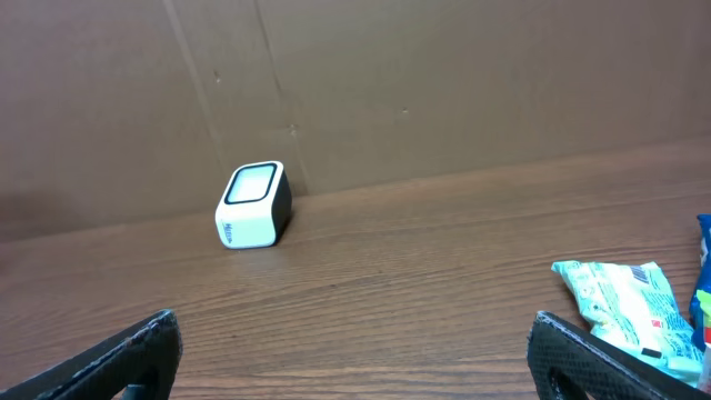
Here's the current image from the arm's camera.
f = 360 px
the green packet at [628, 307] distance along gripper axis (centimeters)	13.2
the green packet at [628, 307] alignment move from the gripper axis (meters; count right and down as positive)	0.199, 0.108
